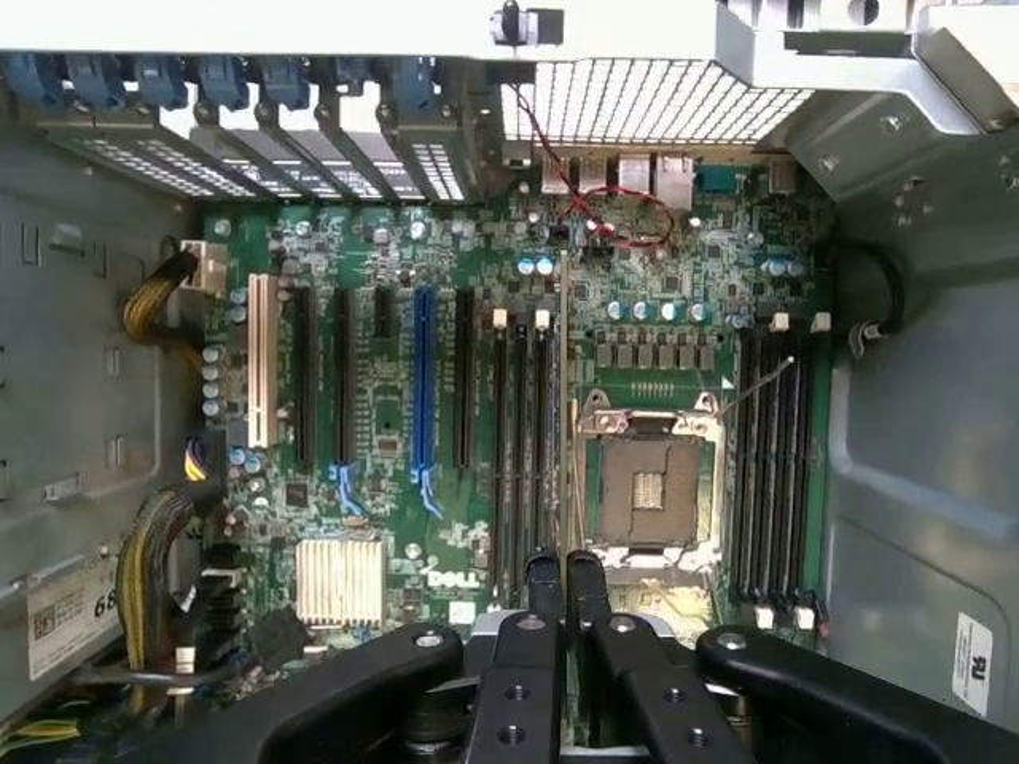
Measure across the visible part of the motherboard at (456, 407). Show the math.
Physical size ≈ 31.7 cm
Opposite edges: (204, 412), (825, 402)
Size in pixels = √((825 - 204)² + (412 - 402)²) = 621 px
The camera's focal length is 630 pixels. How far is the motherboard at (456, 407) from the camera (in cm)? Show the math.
Distance = focal length · physical size / size in pixels = 630 · 31.7 / 621 = 32.2 cm
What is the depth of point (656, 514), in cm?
32.3
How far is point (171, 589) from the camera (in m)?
0.319
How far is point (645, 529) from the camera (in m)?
0.323
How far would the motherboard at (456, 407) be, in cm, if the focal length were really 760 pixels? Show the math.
Distance = focal length · physical size / size in pixels = 760 · 31.7 / 621 = 38.8 cm
